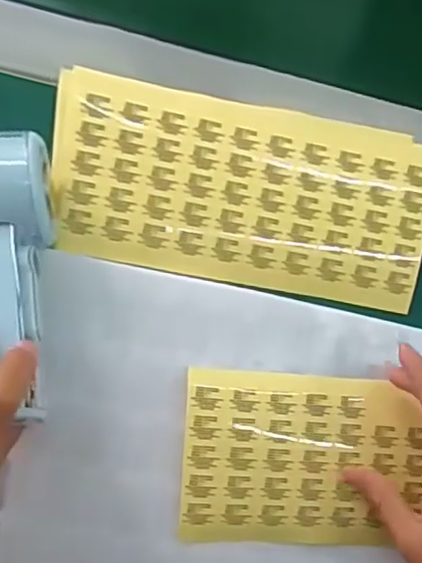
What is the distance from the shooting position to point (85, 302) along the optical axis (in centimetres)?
35.5

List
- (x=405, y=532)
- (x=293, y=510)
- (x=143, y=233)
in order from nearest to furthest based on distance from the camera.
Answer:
1. (x=405, y=532)
2. (x=293, y=510)
3. (x=143, y=233)

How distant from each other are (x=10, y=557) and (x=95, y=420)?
0.09m

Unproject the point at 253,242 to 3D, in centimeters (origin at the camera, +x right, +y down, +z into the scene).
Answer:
(2.7, -2.2, 37.1)

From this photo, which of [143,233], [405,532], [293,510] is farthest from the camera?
[143,233]

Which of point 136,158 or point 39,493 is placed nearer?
point 39,493

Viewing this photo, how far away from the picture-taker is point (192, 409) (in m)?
0.33

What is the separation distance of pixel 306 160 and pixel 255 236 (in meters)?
0.06

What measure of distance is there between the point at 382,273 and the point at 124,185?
0.17 m

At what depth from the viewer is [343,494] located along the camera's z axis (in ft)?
1.08

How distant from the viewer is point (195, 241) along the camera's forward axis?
1.222ft

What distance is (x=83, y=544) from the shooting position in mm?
337

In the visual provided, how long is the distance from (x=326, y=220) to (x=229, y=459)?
159 millimetres

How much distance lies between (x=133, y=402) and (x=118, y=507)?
0.06 meters

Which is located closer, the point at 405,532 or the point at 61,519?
the point at 405,532

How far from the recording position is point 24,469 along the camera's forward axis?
34.3cm

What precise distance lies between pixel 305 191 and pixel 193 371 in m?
0.13

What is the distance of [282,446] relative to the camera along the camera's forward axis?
0.33 metres

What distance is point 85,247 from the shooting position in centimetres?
37.2

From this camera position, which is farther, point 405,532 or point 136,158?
point 136,158

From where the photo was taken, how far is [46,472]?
34.5 centimetres

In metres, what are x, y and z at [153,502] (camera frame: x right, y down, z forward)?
(-0.036, 0.134, 0.342)

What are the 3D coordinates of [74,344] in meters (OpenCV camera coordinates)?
(-0.079, 0.039, 0.355)
